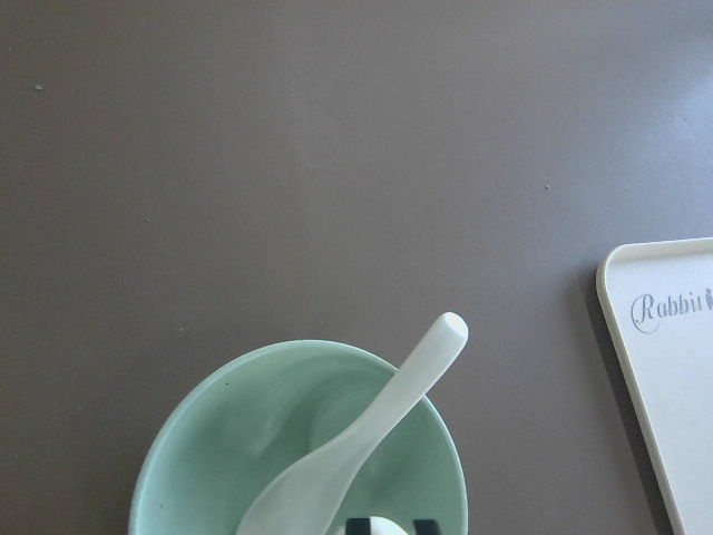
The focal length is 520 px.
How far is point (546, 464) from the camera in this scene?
30.3 centimetres

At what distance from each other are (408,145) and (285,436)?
20.4 centimetres

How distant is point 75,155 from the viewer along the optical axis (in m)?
0.276

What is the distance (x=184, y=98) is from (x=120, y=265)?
0.361 ft

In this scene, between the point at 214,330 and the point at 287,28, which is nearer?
the point at 214,330

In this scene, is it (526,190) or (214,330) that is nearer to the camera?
(214,330)

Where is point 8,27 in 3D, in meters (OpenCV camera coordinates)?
(-0.196, -0.136, 0.288)

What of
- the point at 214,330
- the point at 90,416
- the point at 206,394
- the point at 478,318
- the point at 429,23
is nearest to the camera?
the point at 206,394

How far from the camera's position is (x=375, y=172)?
334 mm

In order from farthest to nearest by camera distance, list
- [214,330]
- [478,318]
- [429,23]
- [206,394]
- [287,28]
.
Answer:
1. [429,23]
2. [287,28]
3. [478,318]
4. [214,330]
5. [206,394]

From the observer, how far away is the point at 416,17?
1.294ft

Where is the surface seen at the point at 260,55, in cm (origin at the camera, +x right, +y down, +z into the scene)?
(-6.3, -14.0, 33.6)

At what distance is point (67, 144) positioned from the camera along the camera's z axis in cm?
27.7

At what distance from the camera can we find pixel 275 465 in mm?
253

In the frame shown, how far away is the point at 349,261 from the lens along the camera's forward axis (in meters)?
0.307

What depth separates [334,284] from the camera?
0.299 meters

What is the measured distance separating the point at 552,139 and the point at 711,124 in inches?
7.58

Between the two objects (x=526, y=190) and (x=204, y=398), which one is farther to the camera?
(x=526, y=190)

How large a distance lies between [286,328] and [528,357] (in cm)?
15.3

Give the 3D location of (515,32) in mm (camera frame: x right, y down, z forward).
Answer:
(130, -195, 425)

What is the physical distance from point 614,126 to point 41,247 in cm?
41.8

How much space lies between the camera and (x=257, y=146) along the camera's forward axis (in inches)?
12.32

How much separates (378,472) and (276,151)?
0.631ft
